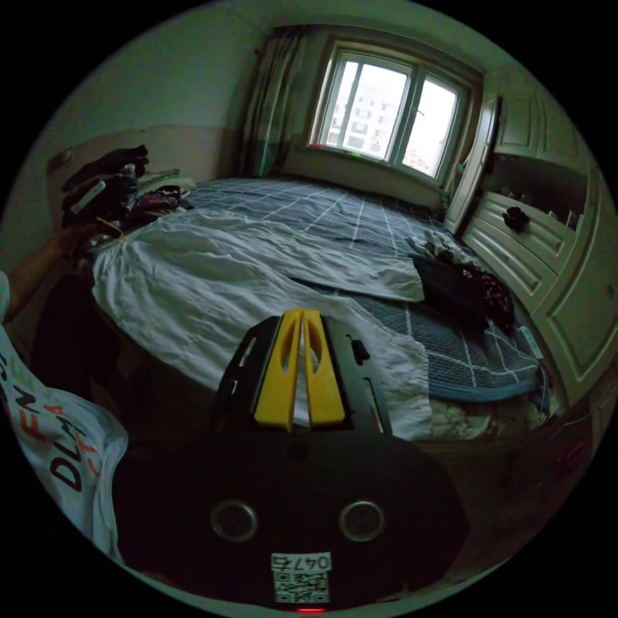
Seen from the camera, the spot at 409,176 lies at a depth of six feet.
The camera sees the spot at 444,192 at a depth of six feet.
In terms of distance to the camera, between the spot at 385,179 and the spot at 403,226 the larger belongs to the spot at 385,179.
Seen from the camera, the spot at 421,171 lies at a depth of six feet.
